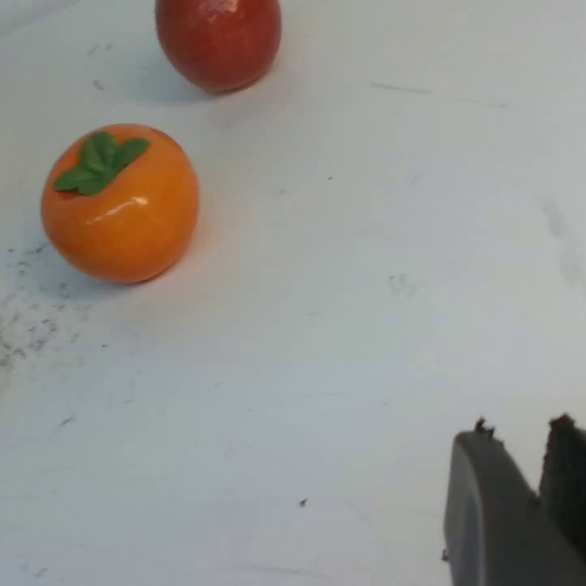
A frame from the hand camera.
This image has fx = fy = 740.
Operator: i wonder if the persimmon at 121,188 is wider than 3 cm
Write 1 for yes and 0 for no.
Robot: 1
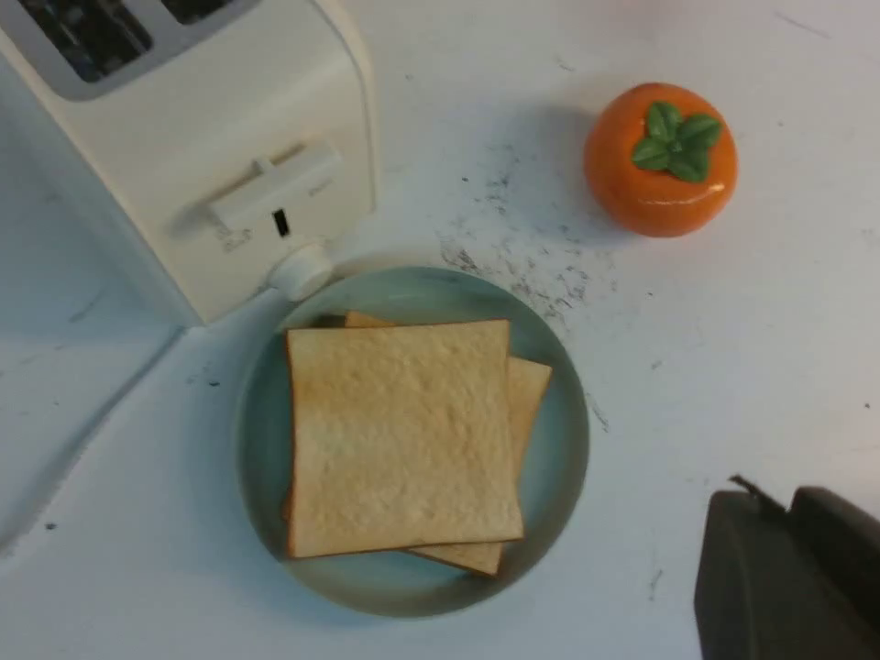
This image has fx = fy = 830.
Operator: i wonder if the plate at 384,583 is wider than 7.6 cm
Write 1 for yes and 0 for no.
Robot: 1
